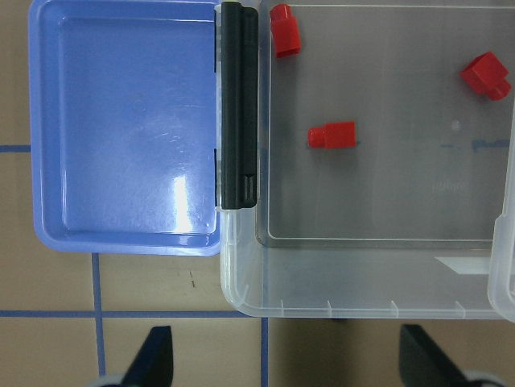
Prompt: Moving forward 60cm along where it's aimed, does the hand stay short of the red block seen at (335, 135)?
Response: no

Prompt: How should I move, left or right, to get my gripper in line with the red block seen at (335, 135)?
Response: right

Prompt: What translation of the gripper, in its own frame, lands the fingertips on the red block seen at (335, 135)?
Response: right: 8.2cm, up: 9.9cm, forward: 31.5cm

